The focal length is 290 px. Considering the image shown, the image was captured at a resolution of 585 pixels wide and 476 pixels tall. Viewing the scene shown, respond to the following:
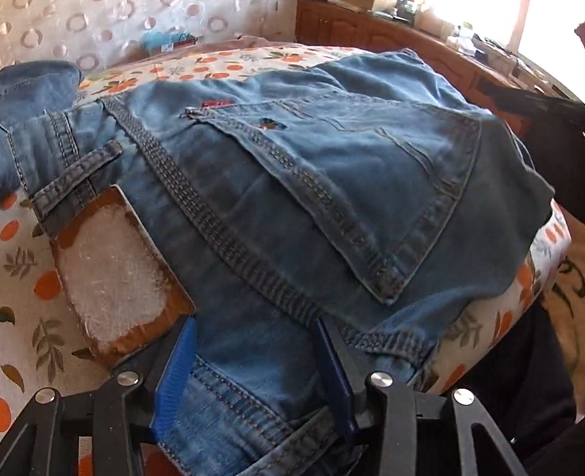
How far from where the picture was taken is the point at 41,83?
190 millimetres

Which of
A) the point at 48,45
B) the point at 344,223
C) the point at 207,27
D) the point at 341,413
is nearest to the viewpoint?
the point at 341,413

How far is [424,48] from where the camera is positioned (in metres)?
1.221

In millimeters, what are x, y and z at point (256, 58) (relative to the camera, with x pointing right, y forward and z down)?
(-44, 376, -268)

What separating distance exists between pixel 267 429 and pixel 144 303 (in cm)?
6.8

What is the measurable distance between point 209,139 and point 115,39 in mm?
2099

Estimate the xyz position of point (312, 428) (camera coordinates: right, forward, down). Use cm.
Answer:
(0.8, 8.2, 6.2)

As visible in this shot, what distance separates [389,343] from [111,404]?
9.7cm

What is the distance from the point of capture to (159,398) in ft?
0.205

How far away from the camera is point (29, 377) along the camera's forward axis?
9.3 centimetres

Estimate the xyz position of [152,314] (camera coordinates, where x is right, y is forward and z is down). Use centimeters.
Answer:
(-5.5, 10.3, 3.0)

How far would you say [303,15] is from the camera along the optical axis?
5.946ft

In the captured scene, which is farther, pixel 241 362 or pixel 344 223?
pixel 344 223

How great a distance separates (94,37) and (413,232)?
86.46 inches

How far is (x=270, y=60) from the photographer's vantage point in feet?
1.241

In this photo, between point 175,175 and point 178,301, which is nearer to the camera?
point 178,301

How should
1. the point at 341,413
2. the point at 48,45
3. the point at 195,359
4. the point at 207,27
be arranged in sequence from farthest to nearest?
the point at 207,27 → the point at 48,45 → the point at 195,359 → the point at 341,413

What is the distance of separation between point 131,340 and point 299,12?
2.535 m

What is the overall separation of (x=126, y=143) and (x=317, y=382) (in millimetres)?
152

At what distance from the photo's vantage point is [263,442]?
0.257ft

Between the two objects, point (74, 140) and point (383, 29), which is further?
point (383, 29)

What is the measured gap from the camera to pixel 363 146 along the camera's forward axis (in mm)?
143

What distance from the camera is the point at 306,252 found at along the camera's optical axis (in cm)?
12.1
